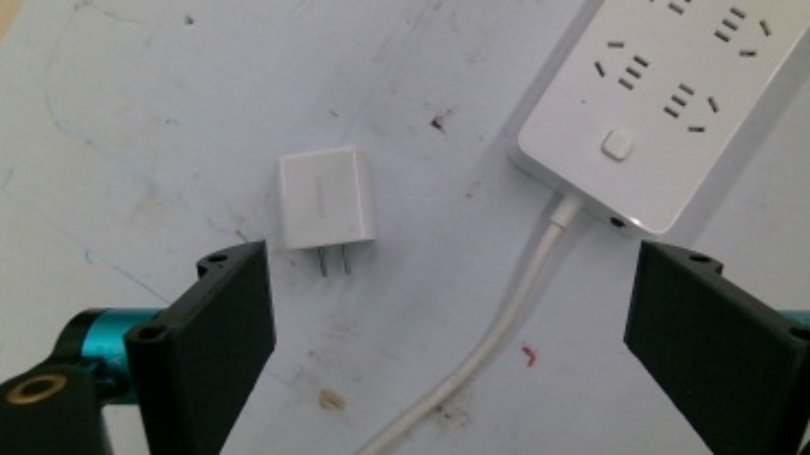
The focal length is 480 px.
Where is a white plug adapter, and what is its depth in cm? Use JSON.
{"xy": [328, 201], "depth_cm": 24.2}
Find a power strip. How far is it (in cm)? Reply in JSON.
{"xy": [655, 100], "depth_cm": 22.4}
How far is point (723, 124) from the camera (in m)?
0.222
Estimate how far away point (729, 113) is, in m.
0.222
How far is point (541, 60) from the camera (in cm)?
25.6
